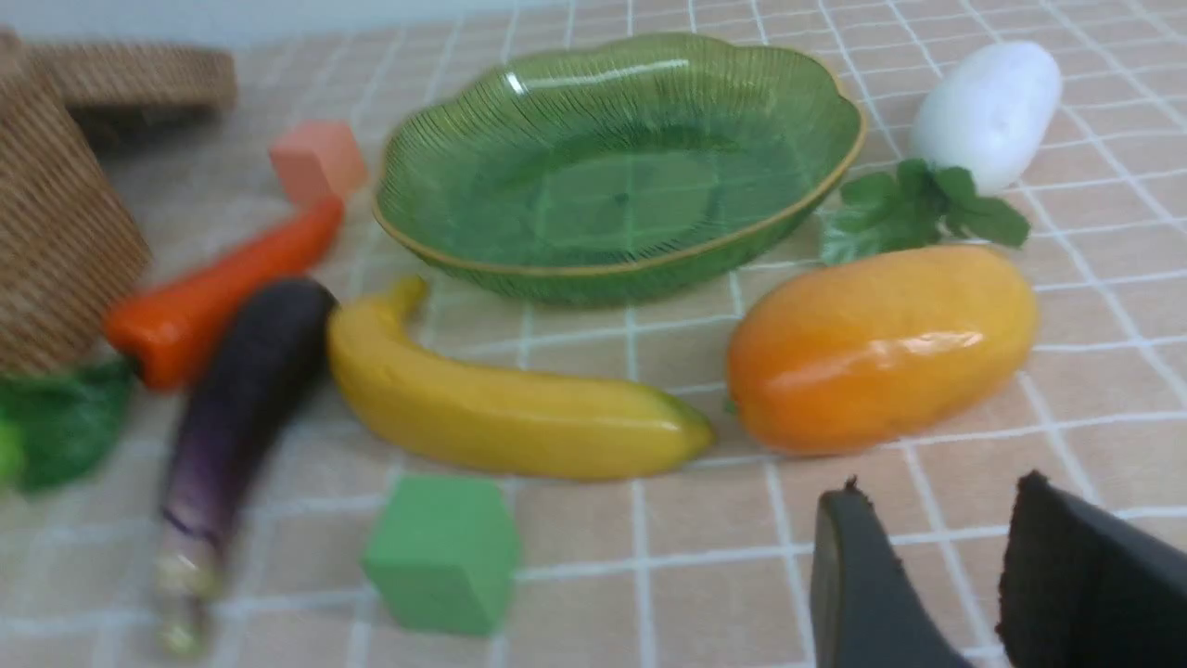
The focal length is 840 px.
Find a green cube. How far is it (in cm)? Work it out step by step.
Location: (442, 545)
Opposite edges: (434, 630), (448, 477)
Apparent size = √((448 − 434)² + (630 − 477)²) = 154 px
Physical size ≈ 4.9 cm
Distance = focal length × physical size / apparent size = 840 × 4.9 / 154 = 26.7 cm
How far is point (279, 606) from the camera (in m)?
0.296
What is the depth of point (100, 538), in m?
0.336
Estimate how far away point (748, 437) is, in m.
0.313
